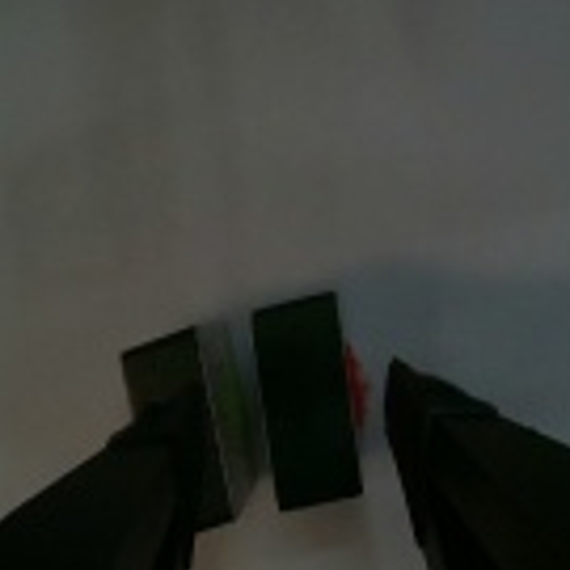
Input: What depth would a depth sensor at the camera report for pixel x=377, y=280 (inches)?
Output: 7.2 in or so.
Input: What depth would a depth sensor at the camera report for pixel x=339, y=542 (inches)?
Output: 7.2 in or so.
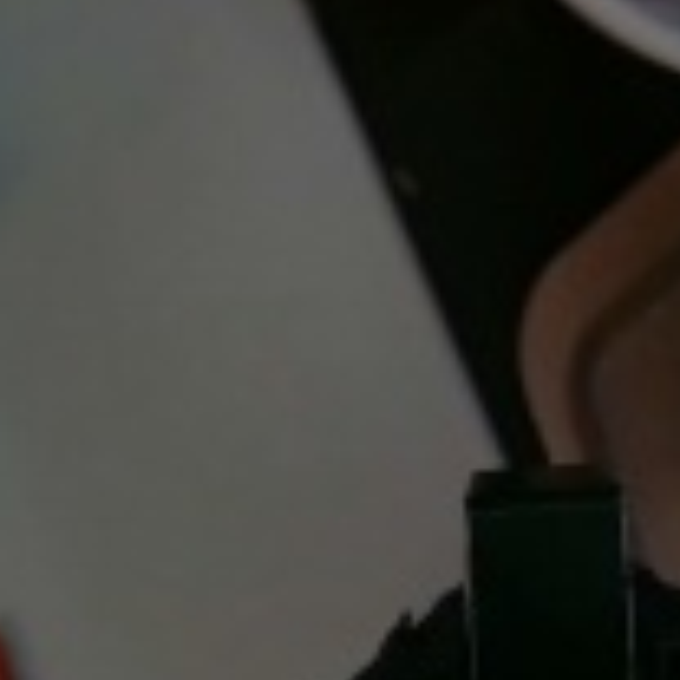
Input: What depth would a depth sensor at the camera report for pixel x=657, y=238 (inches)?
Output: 8.3 in or so.
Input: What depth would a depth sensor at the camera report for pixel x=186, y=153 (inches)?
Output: 9.2 in or so.
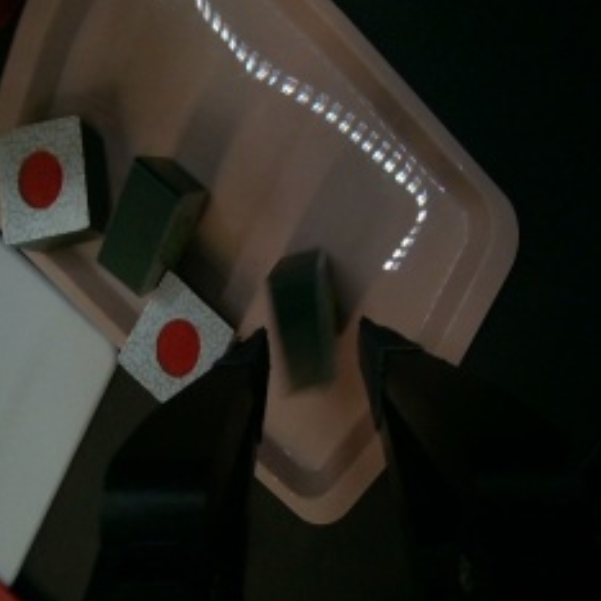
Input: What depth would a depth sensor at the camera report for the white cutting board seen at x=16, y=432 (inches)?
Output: 8.0 in or so.
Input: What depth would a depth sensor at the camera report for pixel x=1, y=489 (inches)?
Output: 8.2 in or so.
